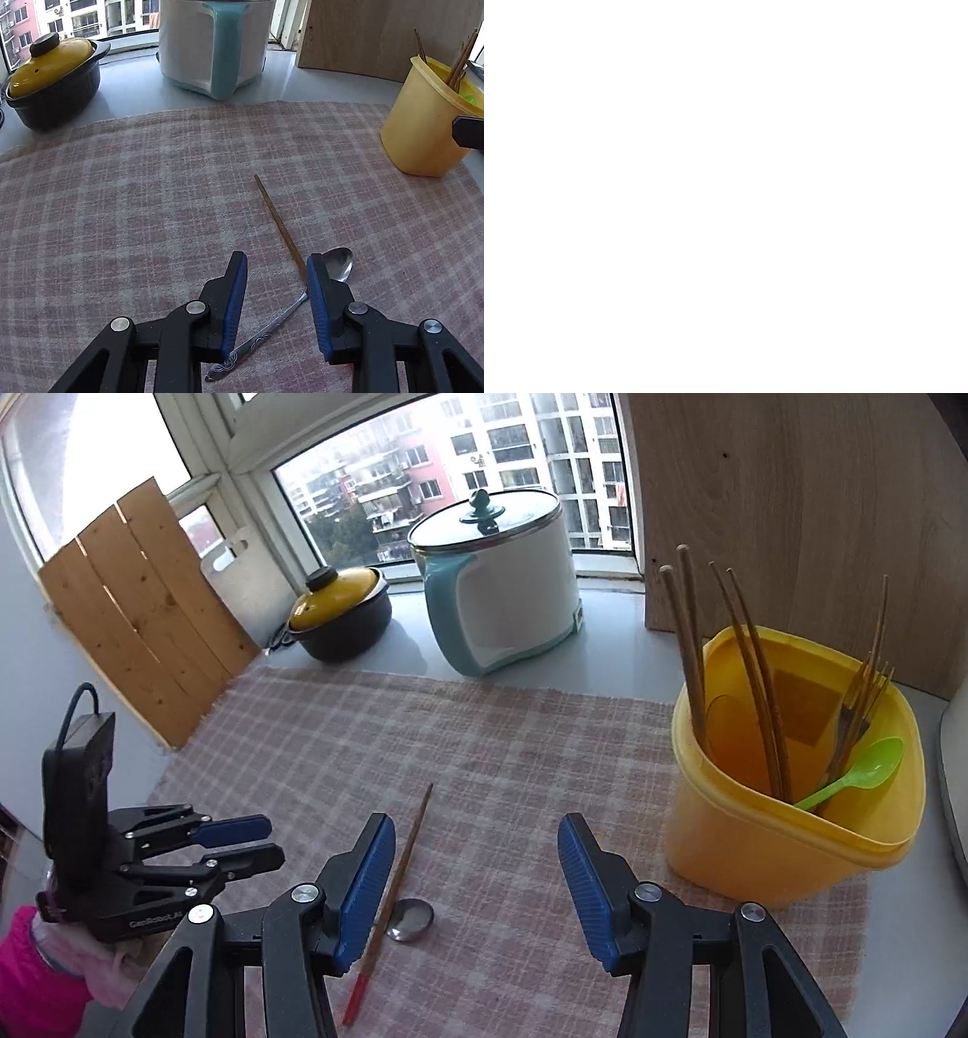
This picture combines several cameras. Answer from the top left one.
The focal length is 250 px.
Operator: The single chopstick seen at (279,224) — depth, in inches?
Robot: 9.1 inches
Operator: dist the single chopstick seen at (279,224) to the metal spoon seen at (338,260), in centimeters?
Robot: 6.4 centimeters
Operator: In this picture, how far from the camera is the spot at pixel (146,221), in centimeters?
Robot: 22.5 centimeters
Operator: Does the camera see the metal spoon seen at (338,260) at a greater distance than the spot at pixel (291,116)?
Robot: nope
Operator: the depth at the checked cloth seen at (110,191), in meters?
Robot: 0.238 meters
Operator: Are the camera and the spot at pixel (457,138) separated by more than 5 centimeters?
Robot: yep
